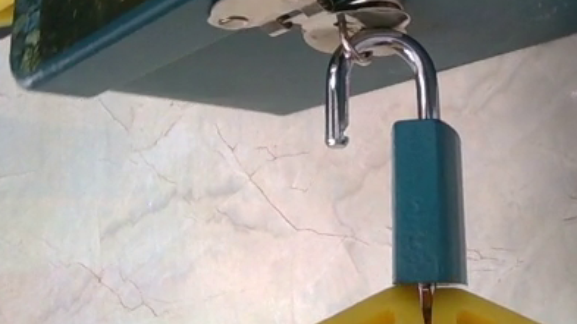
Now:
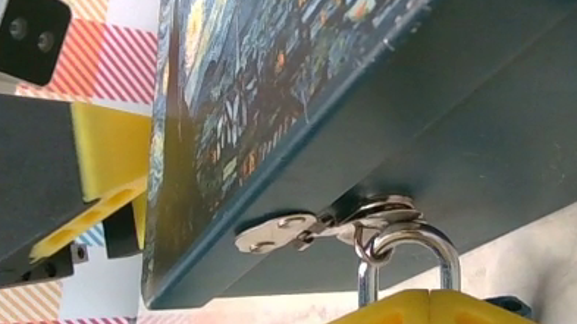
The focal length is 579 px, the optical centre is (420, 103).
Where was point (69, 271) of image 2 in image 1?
out of view
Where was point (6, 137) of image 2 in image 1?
out of view
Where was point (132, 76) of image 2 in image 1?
out of view
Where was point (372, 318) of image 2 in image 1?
on the gripper
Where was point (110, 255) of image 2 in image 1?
out of view
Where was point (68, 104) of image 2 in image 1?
out of view
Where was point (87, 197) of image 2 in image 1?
out of view
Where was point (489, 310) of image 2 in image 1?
on the gripper
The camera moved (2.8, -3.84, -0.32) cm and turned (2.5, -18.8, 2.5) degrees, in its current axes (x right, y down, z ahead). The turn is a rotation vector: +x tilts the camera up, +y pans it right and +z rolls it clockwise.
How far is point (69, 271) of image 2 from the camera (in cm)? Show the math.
Same point in image 1: out of view, so can't triangulate
Depth by eye ≈ 25.0 cm
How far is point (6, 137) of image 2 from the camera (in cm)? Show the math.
Same point in image 1: out of view, so can't triangulate
Depth by eye ≈ 19.1 cm
